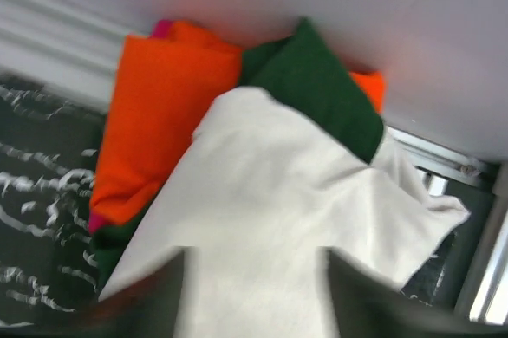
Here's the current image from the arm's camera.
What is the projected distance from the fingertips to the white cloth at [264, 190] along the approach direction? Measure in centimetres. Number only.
5.7

